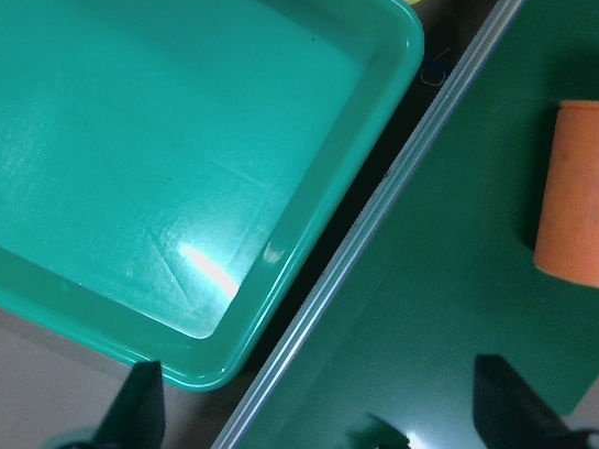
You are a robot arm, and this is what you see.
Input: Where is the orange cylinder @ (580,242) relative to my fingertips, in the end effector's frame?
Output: right by 12.4 cm; up by 2.4 cm; forward by 7.2 cm
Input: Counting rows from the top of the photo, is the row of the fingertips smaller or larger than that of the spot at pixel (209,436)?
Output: smaller
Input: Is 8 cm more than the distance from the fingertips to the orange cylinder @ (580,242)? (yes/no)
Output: no
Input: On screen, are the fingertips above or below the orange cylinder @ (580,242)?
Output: below
